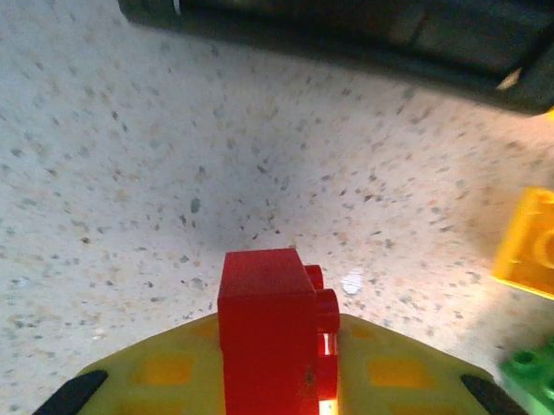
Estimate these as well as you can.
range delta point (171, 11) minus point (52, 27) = -29 mm
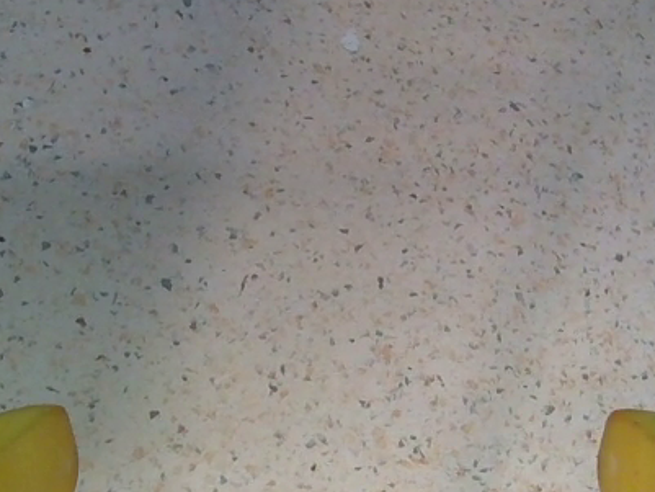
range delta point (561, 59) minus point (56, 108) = 65 mm
